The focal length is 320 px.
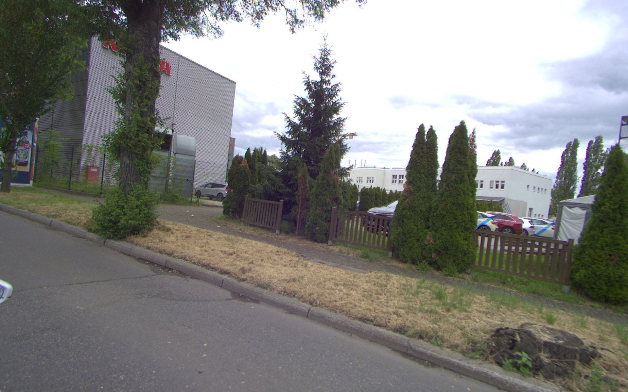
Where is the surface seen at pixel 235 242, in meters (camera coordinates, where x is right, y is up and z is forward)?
(-1.97, -0.88, 7.91)

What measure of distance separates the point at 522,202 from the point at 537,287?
62823mm

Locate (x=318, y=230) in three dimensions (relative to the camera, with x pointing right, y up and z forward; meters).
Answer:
(0.10, -0.74, 9.84)

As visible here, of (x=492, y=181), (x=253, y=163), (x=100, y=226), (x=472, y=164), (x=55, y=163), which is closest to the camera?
(x=100, y=226)

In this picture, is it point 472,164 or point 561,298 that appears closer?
point 561,298

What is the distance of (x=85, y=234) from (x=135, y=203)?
1.57 metres

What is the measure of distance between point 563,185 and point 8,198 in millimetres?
96094

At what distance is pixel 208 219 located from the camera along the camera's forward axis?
13923 mm

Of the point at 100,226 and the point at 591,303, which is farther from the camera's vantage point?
the point at 100,226

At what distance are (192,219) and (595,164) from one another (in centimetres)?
9176

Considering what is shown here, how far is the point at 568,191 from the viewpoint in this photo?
7634 centimetres

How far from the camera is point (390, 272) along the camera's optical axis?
289 inches

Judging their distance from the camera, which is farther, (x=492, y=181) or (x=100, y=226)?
(x=492, y=181)

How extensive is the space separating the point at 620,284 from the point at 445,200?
3.50 meters

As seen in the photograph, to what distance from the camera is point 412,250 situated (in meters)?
8.17

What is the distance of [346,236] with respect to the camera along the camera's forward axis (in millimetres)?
11413

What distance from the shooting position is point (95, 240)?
735 cm

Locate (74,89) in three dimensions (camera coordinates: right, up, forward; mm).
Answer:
(-18623, 8543, 24944)

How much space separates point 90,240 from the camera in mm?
7431

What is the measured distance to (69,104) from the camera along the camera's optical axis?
25.4 m

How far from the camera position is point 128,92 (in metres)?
7.68

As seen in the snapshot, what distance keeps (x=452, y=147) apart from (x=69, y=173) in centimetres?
2049

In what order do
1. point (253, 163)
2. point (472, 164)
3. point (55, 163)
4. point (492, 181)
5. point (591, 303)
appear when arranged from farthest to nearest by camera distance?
point (492, 181) → point (55, 163) → point (253, 163) → point (472, 164) → point (591, 303)
